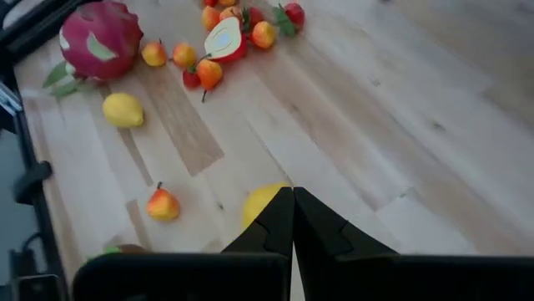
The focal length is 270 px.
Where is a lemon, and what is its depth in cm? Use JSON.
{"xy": [121, 105], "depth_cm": 33.3}
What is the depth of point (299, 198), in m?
0.090
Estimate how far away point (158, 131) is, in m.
0.349
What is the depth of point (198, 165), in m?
0.316
